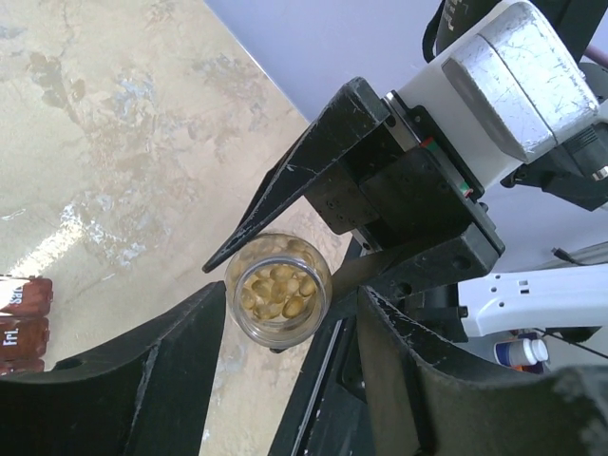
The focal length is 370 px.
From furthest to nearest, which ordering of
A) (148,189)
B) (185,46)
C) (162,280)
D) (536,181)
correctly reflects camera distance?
(185,46) → (148,189) → (162,280) → (536,181)

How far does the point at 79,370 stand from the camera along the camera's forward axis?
6.3cm

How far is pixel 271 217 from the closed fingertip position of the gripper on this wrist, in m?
0.048

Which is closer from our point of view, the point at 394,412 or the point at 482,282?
the point at 394,412

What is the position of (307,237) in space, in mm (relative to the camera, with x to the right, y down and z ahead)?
(-4, 10, 515)

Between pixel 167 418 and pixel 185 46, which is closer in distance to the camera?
pixel 167 418

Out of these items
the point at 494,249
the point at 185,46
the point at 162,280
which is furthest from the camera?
the point at 185,46

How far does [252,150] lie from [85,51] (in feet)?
0.695

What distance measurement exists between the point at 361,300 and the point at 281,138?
1.496 feet

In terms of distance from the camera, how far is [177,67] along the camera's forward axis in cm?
46.1

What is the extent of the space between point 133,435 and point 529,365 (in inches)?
32.48

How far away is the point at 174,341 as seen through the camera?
3.48 inches

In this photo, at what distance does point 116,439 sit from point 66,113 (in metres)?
0.375

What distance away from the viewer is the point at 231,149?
475 millimetres

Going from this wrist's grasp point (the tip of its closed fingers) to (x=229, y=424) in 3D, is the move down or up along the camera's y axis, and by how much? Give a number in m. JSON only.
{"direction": "down", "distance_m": 0.159}

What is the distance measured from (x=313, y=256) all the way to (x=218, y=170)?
30.1 centimetres

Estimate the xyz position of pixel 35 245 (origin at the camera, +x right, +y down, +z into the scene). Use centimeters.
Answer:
(-21.9, 1.2, 29.2)

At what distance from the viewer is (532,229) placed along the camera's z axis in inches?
25.84

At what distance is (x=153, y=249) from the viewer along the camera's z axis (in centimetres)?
35.8

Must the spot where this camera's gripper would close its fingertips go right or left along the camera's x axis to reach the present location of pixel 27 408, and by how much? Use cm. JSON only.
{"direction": "left", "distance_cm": 2.7}

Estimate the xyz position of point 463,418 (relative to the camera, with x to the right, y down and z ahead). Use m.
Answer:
(0.021, 0.026, 0.050)

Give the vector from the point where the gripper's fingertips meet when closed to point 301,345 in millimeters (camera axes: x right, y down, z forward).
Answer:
(-2, 113, 295)

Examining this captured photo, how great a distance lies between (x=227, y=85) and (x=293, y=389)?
15.94 inches

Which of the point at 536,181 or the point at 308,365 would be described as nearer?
the point at 536,181

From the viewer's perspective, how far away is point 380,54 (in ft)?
1.829

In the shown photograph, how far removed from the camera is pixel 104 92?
1.246 feet

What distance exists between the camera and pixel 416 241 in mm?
182
